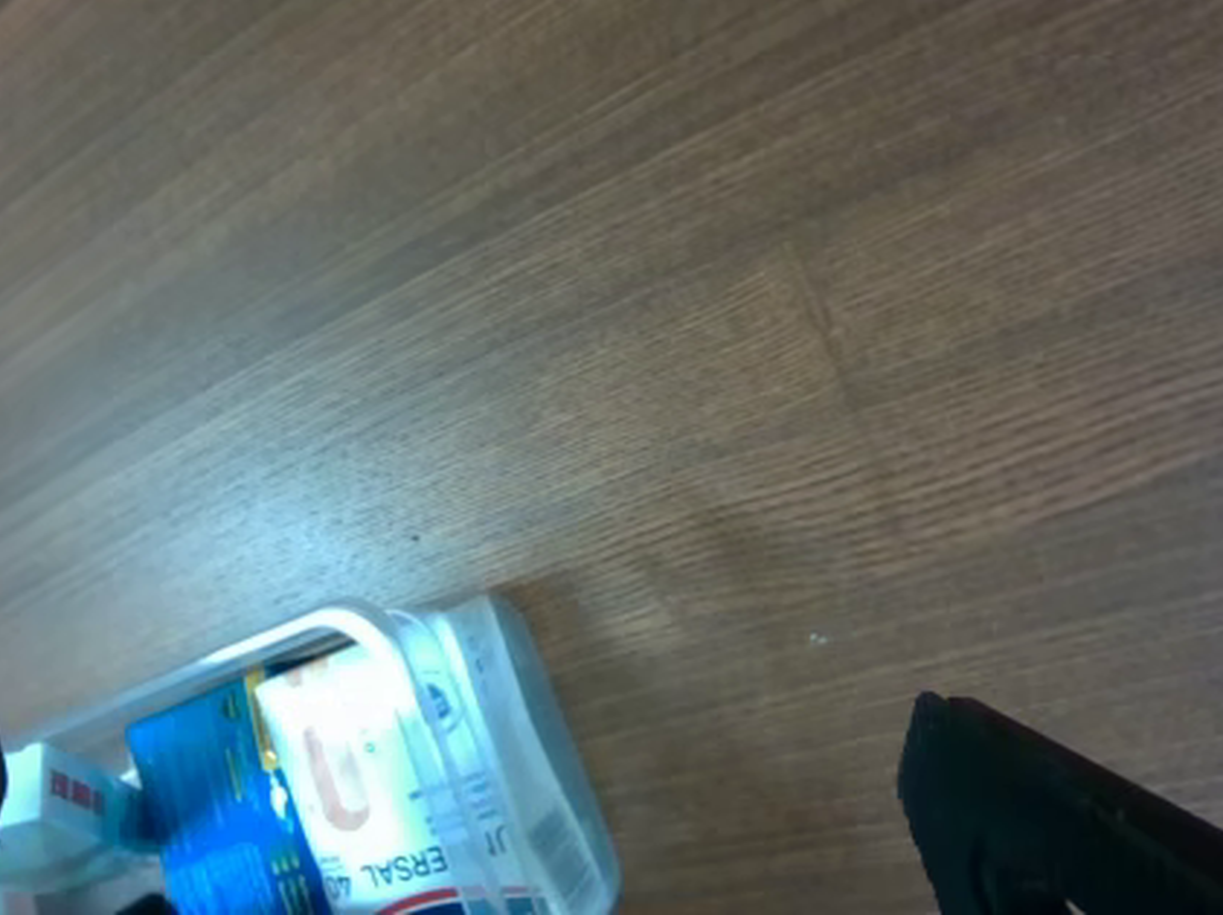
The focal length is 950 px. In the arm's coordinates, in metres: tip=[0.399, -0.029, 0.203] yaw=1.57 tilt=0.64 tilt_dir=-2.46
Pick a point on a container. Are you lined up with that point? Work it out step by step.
Container: pixel (501, 782)
Spot straight below the gripper: (780, 539)
Error right in the picture ~ -0.080 m
Error up in the picture ~ -0.077 m
Picture right, in the arm's axes = (cos(yaw), sin(yaw)) = (cos(1.57), sin(1.57)) = (0.001, 1.000)
Picture up, in the arm's axes = (-sin(yaw), cos(yaw)) = (-1.000, 0.001)
Move = error right * picture right + error up * picture up = -0.080 * (0.001, 1.000) + (-0.077) * (-1.000, 0.001) = (0.077, -0.080) m
Goal = tip + move = (0.399, -0.029) + (0.077, -0.080) = (0.476, -0.109) m
Length of the move = sqrt(0.077**2 + (-0.080)**2) = 0.111 m
Lined up (within 0.02 m)? 0.111 >= 0.02, so no
